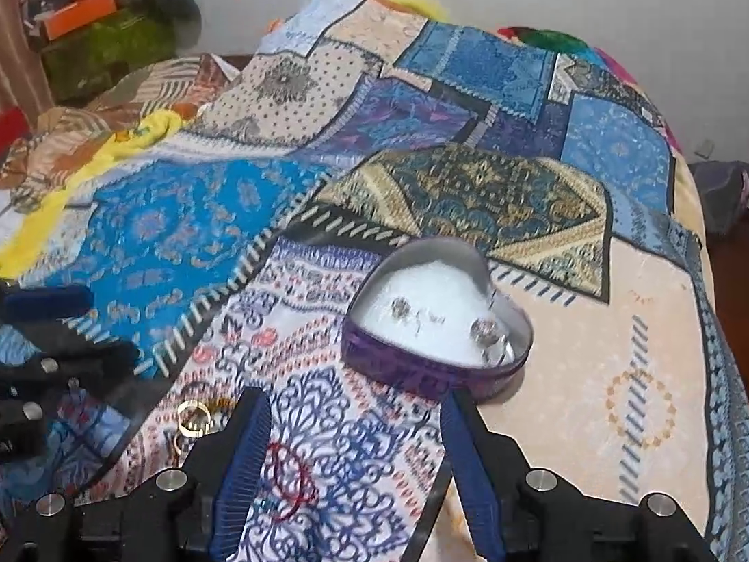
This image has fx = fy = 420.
1. The purple heart-shaped jewelry box less wide than 44 mm? Reply YES or NO.
NO
2. Pick the nearer of the patterned bedspread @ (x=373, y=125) and the purple heart-shaped jewelry box. Reply in plain English.
It's the purple heart-shaped jewelry box.
